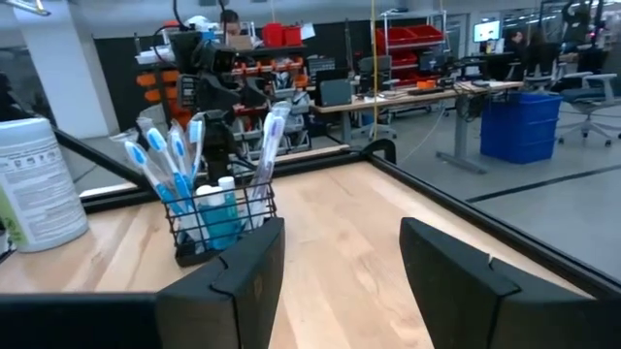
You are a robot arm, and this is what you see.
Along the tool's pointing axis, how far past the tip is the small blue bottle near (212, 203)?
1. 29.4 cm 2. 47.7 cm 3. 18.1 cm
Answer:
1.
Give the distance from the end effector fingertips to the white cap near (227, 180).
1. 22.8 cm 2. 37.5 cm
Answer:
2.
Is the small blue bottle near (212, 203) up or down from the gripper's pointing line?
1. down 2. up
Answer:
1.
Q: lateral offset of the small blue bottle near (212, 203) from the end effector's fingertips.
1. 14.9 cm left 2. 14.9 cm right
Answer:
1.
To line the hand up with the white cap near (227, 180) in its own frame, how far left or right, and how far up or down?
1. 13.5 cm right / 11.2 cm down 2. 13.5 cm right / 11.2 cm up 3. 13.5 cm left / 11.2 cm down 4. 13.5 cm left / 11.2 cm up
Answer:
3.
